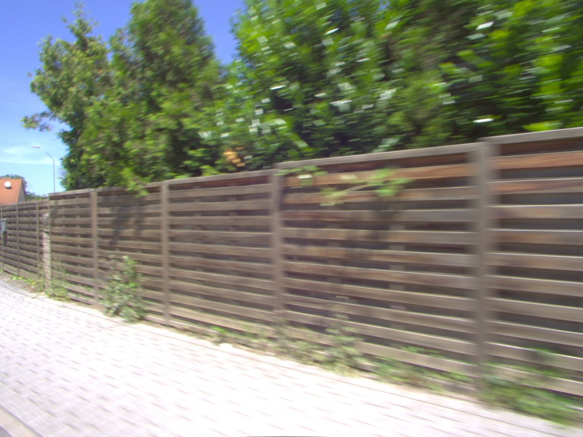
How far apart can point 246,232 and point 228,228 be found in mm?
249

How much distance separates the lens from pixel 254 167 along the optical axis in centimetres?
429

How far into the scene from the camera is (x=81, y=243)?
5941 millimetres

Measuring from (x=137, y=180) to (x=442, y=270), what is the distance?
3846 mm

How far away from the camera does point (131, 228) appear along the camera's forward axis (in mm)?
5034

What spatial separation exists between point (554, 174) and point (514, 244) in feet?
1.61

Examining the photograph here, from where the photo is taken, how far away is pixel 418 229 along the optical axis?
2.80 meters

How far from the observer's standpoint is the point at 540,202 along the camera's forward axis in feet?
7.82

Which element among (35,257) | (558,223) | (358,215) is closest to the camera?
(558,223)

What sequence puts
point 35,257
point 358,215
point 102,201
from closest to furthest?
point 358,215 → point 102,201 → point 35,257

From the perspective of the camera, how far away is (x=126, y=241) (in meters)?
5.08

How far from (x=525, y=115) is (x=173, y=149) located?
407 centimetres

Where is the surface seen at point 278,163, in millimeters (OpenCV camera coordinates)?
(-156, -621, 4226)

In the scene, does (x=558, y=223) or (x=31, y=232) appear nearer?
(x=558, y=223)

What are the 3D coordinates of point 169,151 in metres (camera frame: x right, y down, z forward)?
(-1.57, -0.83, 4.60)

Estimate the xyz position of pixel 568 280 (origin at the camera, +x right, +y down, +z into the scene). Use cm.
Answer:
(177, 38, 231)

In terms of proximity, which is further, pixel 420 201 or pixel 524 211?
pixel 420 201

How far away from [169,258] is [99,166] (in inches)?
82.2

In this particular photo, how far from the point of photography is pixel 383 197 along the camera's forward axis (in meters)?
2.93

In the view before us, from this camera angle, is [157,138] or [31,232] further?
[31,232]

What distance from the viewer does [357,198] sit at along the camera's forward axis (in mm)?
3071

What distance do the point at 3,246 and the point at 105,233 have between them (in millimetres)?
7320

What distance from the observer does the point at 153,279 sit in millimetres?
4725
